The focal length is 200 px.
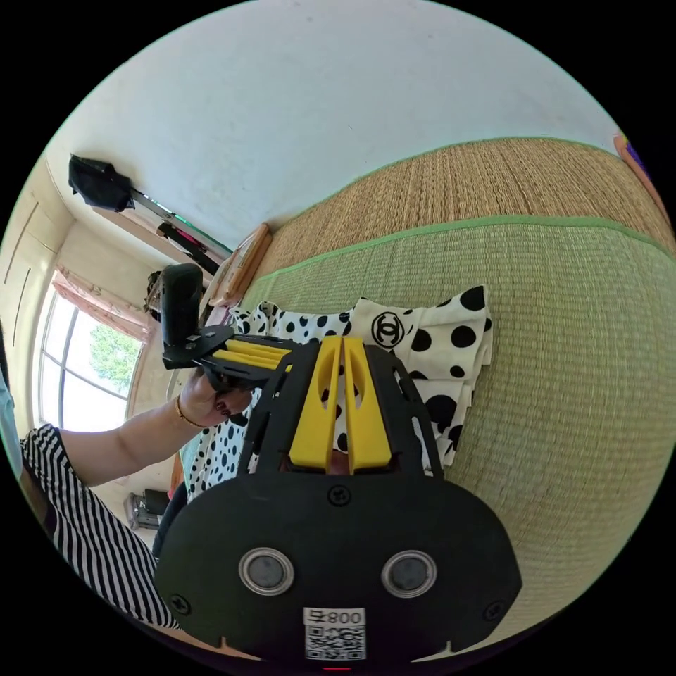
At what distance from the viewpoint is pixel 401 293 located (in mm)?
196

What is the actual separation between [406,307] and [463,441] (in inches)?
5.11

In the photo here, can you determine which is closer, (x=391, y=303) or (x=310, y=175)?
(x=391, y=303)

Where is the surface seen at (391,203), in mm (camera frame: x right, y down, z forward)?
(84, -224, 261)

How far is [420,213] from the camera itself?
8.52 inches

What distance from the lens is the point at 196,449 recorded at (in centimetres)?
41.9

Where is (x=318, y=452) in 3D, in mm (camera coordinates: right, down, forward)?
(-7, 37, 61)

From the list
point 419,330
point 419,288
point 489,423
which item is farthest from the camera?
point 419,288

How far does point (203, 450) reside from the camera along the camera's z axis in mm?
377

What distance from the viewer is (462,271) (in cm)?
15.6

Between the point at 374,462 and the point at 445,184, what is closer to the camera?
the point at 374,462

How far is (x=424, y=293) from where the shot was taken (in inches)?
7.01

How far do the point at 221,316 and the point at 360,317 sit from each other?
65.4cm

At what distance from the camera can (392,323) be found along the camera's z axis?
0.575 feet

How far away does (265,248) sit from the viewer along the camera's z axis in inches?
23.92

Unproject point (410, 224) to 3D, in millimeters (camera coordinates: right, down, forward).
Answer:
(94, -157, 222)

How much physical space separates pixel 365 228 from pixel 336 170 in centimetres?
25.1

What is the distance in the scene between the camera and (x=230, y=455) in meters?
0.301

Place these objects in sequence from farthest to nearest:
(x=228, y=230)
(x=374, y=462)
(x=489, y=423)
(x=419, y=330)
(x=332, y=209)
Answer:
1. (x=228, y=230)
2. (x=332, y=209)
3. (x=419, y=330)
4. (x=489, y=423)
5. (x=374, y=462)

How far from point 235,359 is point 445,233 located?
0.810 feet

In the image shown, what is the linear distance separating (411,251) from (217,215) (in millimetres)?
851

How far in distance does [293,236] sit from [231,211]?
391 mm

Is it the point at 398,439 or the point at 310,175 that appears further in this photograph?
the point at 310,175
